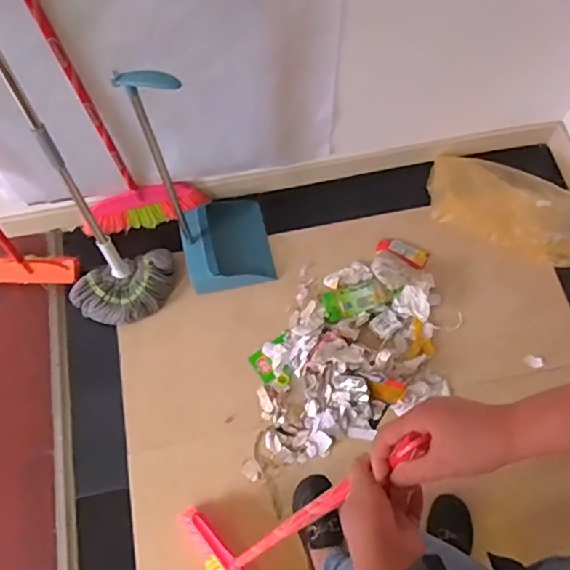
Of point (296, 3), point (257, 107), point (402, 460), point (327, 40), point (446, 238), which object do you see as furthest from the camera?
point (446, 238)

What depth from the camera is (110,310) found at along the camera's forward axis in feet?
4.698

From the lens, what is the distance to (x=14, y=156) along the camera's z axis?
128.8 cm

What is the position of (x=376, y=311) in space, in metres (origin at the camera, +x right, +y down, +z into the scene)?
(0.240, 0.069, 1.441)

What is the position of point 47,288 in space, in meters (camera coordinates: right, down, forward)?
(-0.637, 0.009, 1.485)

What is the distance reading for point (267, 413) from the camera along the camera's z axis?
136.3 cm

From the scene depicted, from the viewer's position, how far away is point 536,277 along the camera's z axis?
4.939 ft

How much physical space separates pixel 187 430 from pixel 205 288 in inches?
14.45

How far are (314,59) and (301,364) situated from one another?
2.406 ft

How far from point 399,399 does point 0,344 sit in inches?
40.82

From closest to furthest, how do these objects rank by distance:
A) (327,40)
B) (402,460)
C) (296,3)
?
(402,460) < (296,3) < (327,40)

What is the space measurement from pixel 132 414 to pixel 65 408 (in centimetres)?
16.6

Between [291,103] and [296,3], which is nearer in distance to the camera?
[296,3]

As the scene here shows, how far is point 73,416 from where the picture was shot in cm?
135.2

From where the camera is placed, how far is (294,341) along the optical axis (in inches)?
55.71

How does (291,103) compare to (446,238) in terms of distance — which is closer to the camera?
(291,103)

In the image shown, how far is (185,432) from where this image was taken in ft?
4.473

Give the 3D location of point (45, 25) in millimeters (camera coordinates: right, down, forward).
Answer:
(-428, -463, 990)

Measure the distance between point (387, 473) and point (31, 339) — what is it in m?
1.201

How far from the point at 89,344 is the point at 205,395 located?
1.068 ft

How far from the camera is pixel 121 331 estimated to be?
144.5 cm

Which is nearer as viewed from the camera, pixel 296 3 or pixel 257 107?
pixel 296 3

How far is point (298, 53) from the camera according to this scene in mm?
1267
